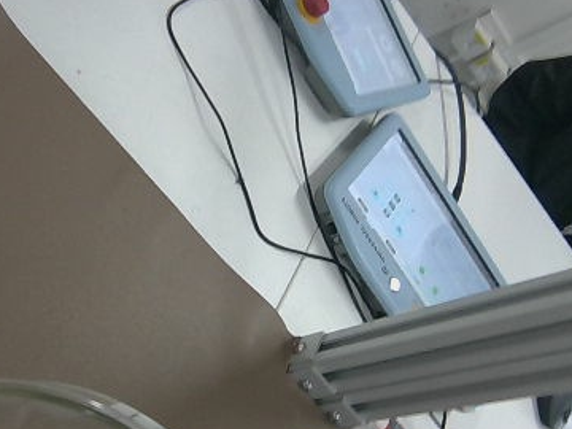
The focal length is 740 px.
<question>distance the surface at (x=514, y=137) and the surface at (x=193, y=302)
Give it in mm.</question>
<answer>1169</answer>
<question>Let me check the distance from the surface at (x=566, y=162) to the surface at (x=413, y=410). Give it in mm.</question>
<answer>1049</answer>
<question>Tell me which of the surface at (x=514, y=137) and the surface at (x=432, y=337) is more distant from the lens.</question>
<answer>surface at (x=514, y=137)</answer>
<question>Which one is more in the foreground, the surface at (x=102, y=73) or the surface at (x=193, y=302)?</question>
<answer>surface at (x=193, y=302)</answer>
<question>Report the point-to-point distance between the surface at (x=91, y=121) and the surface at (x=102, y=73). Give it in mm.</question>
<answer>174</answer>
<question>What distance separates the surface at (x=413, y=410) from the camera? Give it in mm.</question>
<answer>468</answer>
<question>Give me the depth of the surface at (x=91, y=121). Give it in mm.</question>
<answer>434</answer>
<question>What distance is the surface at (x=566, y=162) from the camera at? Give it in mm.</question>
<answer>1402</answer>
